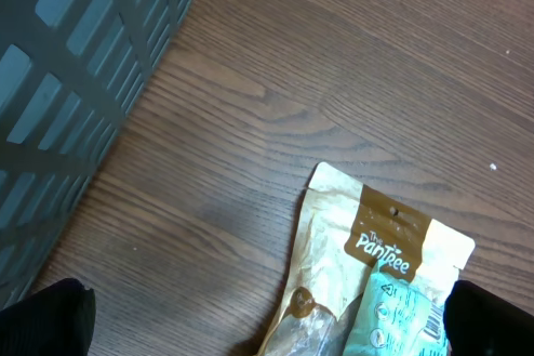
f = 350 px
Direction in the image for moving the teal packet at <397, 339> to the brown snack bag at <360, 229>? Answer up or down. up
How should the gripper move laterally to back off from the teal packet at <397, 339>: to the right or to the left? left
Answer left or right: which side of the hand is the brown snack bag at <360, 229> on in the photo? right
